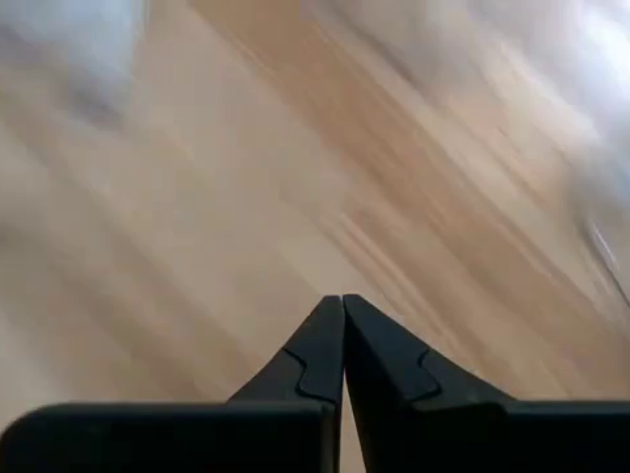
Tell me how far into the scene the spot at pixel x=63, y=160 sits, measured from the camera. In centimetres, please. Answer in JSON. Answer: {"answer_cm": 14.8}
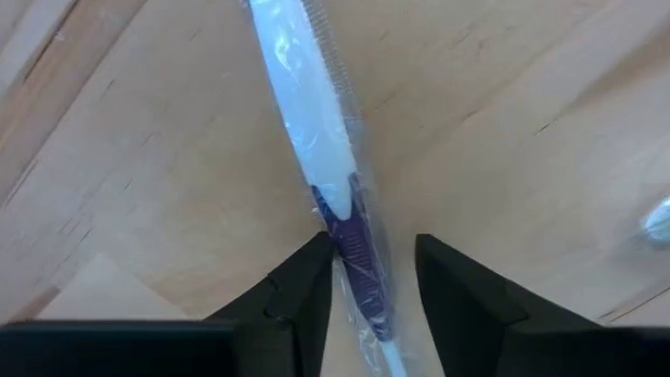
Tell me how far into the scene the spot at pixel x=291, y=196 sits, measured from the camera. In centimetres, please. Answer in JSON. Answer: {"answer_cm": 10.0}
